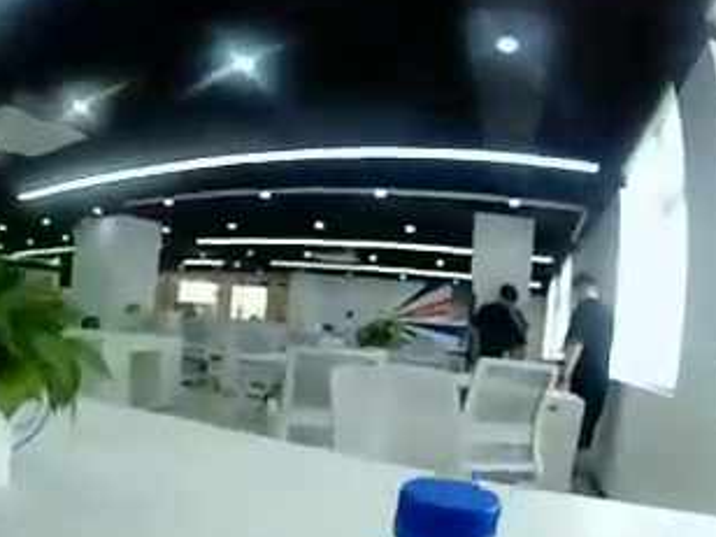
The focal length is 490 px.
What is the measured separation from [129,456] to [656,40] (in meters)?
3.182

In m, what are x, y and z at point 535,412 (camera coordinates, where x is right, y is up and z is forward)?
(0.822, -0.615, 2.072)

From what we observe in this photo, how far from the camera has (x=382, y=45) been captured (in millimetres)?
2860

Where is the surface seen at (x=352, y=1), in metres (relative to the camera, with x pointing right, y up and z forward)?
(0.008, 1.532, 2.493)

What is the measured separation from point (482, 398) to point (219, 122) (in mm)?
2975

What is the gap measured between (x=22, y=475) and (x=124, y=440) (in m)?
0.294

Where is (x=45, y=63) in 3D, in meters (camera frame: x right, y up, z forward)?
(-2.056, 1.593, 2.740)

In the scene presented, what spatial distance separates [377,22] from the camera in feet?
8.704

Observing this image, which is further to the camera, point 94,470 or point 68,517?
point 94,470

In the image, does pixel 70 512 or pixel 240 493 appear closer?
pixel 70 512

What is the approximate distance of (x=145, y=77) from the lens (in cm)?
310.7

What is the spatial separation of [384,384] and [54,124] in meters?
3.658

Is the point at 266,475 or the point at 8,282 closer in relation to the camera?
the point at 8,282

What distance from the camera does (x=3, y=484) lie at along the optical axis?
1.671ft

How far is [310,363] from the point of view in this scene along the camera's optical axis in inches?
83.70

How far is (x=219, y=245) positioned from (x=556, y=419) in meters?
3.960

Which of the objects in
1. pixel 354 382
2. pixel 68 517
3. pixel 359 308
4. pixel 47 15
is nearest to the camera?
pixel 68 517

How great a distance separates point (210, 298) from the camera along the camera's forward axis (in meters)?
5.066

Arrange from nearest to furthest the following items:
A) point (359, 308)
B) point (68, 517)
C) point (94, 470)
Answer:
point (68, 517) < point (94, 470) < point (359, 308)

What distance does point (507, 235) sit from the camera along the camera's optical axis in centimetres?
499.7

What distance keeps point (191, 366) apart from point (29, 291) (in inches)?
177.20

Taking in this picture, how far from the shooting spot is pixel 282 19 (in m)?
2.649

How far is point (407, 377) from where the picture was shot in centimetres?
149.1
